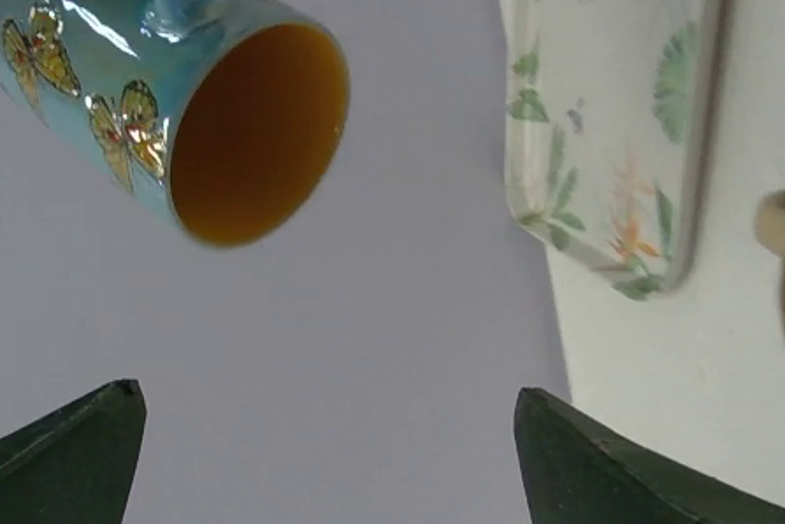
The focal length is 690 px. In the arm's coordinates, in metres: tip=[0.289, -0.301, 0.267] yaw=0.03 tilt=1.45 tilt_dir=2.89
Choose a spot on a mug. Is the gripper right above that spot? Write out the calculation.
Mug: pixel (194, 85)
Spot straight below the gripper: right of the image
Gap right in the image ≈ -0.092 m
Gap up in the image ≈ 0.043 m
Image right, in the arm's axes = (cos(yaw), sin(yaw)) = (cos(0.03), sin(0.03)) = (1.000, 0.030)
Image up, in the arm's axes = (-sin(yaw), cos(yaw)) = (-0.030, 1.000)
Move = gap right * image right + gap up * image up = -0.092 * (1.000, 0.030) + 0.043 * (-0.030, 1.000) = (-0.093, 0.040) m
Target = tip + move = (0.289, -0.301) + (-0.093, 0.040) = (0.196, -0.261) m
Distance to move = sqrt((-0.093)^2 + 0.040^2) = 0.101 m
Lined up (within 0.02 m)? 0.101 >= 0.02, so no
